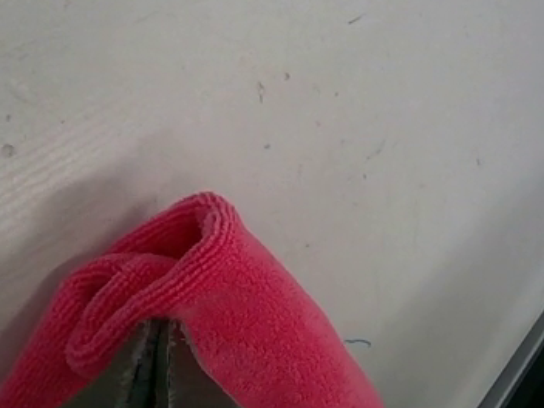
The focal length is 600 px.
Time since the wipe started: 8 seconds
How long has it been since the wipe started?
8 seconds
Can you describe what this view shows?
A folded pink-red cloth is held up close to the camera, over a pale whitish surface. The surface is dotted with small dark specks and bits of debris, including a short blue thread-like piece. A dark edge cuts across the lower right corner.
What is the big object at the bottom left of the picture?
A folded cloth or towel.
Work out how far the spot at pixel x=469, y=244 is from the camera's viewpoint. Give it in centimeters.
36.5 cm
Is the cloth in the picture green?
No, it's pink-red.
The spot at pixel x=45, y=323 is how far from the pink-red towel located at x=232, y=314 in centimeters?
5.0 cm
